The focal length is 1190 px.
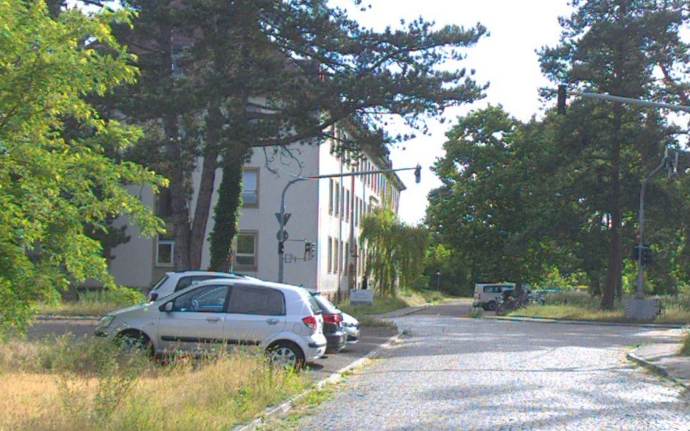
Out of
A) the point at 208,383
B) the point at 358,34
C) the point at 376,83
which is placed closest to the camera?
the point at 208,383

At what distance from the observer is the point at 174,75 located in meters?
41.8

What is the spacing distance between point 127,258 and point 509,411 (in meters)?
57.3

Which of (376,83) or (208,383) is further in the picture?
(376,83)

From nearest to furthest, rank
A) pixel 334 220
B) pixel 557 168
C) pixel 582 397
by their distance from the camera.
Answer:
pixel 582 397, pixel 557 168, pixel 334 220

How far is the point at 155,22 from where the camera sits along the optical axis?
36538mm

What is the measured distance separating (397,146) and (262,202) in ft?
107

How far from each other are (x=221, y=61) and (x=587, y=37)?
2571 cm

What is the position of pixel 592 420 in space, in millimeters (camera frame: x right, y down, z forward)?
(2945, 2329, 13912)

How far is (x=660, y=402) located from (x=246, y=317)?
22.7 feet

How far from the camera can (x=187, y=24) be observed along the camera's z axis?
37589 mm

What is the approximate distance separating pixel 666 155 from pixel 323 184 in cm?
2540

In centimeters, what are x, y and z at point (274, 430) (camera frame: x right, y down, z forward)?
(-79, 231, 1354)

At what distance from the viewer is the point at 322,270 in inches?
2784

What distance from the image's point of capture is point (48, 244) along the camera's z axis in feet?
74.3

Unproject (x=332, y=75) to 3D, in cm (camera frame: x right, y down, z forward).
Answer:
(-43, -487, 4423)

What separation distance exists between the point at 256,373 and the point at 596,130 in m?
49.0

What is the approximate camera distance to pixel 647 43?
5845 centimetres

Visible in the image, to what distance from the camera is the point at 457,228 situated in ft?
252

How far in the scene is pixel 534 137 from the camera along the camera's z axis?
6448 cm

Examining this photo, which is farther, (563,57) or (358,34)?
(563,57)

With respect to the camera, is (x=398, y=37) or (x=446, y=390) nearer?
(x=446, y=390)

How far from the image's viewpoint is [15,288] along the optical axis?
1803 cm
